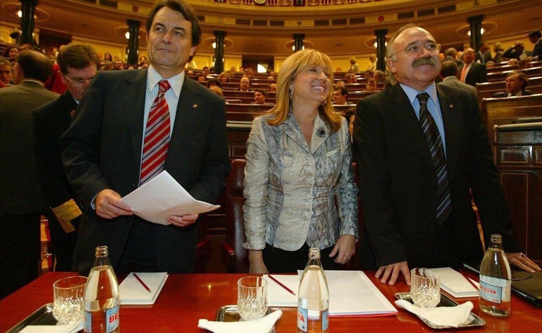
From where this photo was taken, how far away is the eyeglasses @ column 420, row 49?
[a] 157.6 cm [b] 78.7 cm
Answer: [a]
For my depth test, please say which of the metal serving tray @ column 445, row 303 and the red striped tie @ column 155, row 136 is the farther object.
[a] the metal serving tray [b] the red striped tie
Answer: [b]
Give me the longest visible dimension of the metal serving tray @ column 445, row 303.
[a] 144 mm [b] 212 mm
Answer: [b]
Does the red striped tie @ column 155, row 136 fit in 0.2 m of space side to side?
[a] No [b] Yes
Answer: [b]
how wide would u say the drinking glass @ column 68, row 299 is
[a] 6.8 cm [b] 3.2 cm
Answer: [a]
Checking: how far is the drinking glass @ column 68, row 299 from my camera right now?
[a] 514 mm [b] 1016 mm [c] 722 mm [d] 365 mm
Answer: [b]
